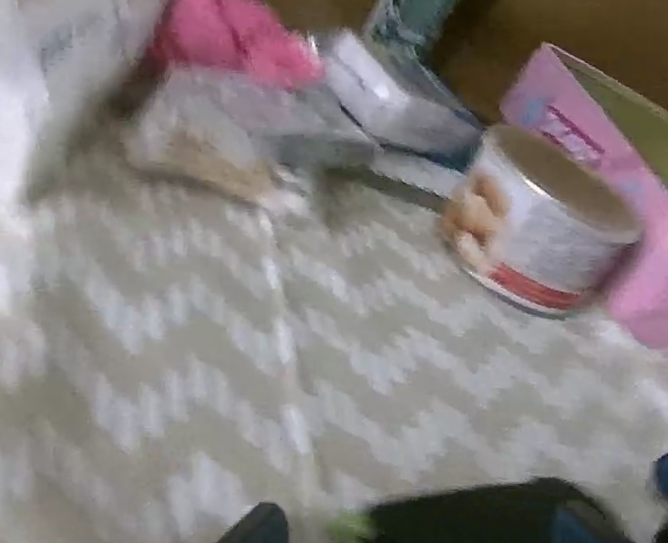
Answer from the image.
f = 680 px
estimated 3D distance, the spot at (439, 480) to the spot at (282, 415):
1.9 inches.
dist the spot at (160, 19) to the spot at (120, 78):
1.8 inches.
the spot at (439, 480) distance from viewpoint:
7.3 inches.
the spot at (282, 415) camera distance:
7.1 inches.
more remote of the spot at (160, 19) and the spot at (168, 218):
The spot at (160, 19).
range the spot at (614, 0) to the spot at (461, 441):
19.0 inches.
